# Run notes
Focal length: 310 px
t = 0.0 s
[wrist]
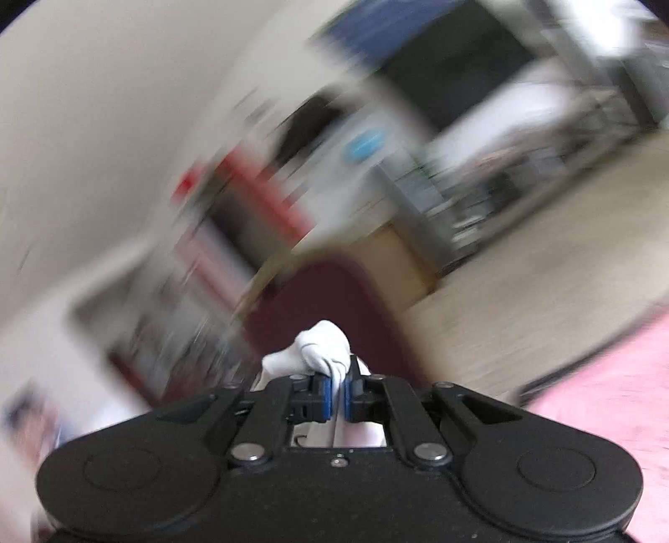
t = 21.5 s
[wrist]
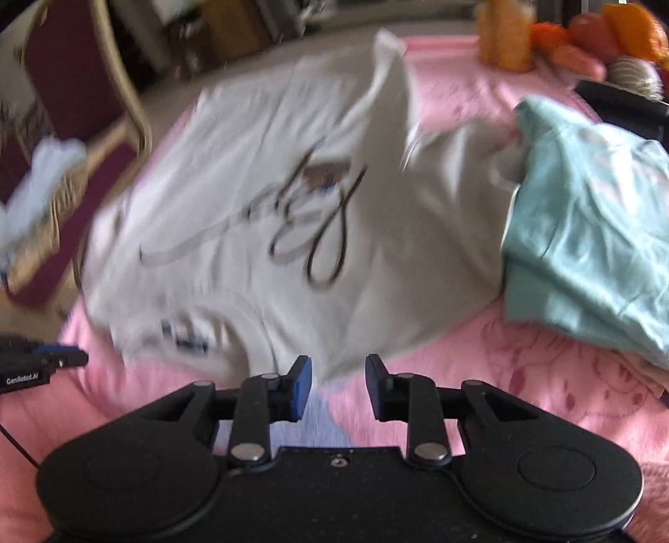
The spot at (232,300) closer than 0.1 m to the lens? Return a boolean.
False

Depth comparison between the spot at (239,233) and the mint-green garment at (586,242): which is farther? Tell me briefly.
The spot at (239,233) is further away.

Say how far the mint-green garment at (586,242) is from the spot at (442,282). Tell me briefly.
It's about 0.10 m.

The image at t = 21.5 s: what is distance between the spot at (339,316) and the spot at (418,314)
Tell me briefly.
Around 0.05 m.

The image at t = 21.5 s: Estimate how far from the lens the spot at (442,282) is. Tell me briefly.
Roughly 0.19 m.

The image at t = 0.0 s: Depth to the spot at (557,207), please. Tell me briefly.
Close to 1.42 m.

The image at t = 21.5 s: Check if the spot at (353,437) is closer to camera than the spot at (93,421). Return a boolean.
True

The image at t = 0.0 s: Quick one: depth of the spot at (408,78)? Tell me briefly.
I'd estimate 1.70 m.

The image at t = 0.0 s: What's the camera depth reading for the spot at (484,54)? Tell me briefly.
1.47 m, roughly.

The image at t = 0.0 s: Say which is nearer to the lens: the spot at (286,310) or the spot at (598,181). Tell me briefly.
The spot at (286,310), I think.

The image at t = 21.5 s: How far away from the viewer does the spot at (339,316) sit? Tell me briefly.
Roughly 0.19 m.

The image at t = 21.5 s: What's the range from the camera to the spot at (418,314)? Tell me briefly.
The spot at (418,314) sits about 0.18 m away.

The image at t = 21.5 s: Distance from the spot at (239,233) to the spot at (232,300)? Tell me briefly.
Roughly 0.07 m.

